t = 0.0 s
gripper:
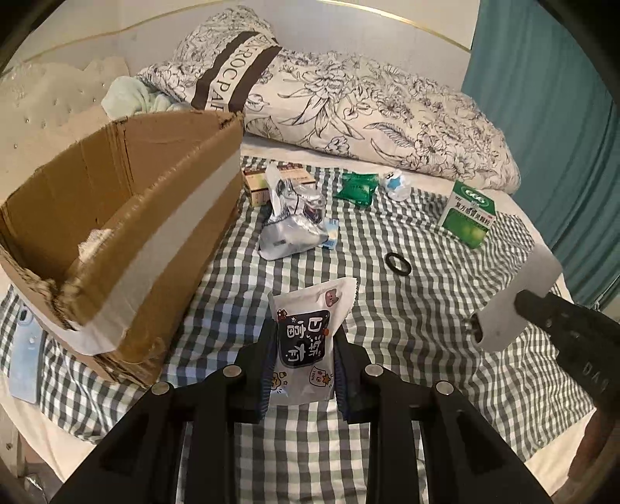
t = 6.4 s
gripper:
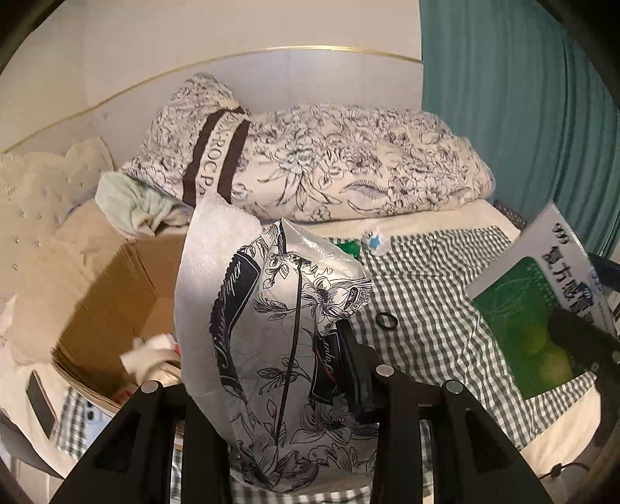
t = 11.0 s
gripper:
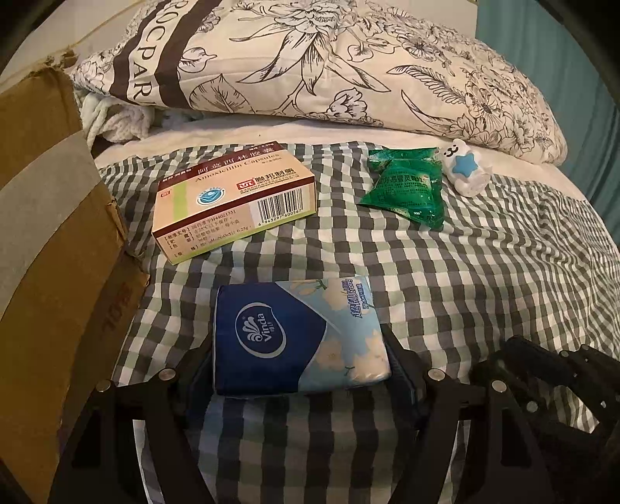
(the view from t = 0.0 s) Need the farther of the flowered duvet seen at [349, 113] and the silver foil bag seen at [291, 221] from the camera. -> flowered duvet
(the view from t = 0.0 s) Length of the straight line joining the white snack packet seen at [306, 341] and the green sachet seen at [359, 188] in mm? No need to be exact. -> 333
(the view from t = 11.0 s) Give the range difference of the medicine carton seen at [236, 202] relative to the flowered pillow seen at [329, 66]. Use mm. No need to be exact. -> -79
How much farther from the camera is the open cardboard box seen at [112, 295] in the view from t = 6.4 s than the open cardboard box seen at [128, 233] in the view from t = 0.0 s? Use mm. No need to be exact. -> 196
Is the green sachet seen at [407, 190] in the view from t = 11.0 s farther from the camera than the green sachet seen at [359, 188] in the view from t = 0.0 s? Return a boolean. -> false
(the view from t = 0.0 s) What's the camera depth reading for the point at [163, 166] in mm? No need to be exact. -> 295
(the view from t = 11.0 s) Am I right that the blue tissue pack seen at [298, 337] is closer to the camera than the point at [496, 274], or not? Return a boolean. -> true
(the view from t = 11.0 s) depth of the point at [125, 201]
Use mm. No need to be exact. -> 182
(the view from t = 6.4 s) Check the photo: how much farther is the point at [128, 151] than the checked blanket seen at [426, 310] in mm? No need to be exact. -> 724
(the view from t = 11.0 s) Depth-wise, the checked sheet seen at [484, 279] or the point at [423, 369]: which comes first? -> point at [423, 369]
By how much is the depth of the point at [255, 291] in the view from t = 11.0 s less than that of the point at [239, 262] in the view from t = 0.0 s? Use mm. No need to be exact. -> 165
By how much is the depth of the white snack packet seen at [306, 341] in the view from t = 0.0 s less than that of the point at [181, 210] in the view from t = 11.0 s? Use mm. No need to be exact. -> 20
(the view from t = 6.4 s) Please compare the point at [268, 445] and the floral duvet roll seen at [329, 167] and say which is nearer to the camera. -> point at [268, 445]
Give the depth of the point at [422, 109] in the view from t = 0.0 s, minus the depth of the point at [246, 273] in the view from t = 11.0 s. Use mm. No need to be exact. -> 368
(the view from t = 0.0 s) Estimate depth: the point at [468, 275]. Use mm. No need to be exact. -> 311
